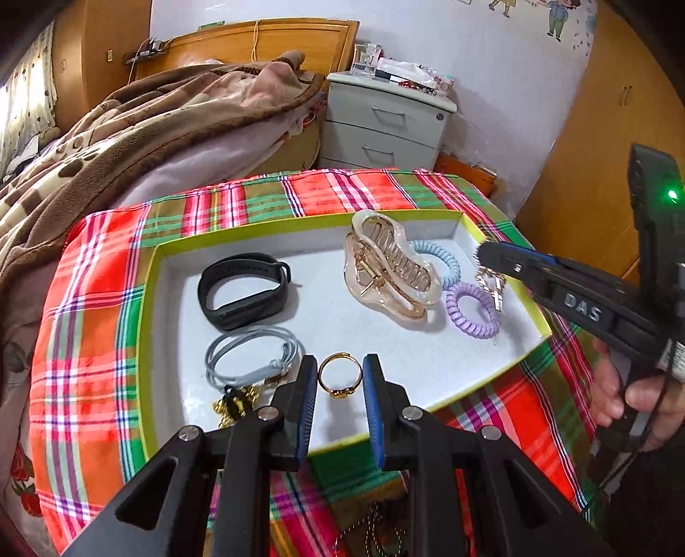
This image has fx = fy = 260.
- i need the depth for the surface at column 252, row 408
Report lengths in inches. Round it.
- Around 5 in.
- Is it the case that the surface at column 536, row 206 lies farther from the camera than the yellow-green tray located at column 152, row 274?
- yes
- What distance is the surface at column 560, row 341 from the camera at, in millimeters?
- Maybe 198 mm.
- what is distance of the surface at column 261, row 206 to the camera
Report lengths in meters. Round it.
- 0.24 m or so.
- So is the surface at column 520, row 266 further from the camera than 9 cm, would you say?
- yes
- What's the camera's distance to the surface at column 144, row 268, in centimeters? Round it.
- About 18 cm.
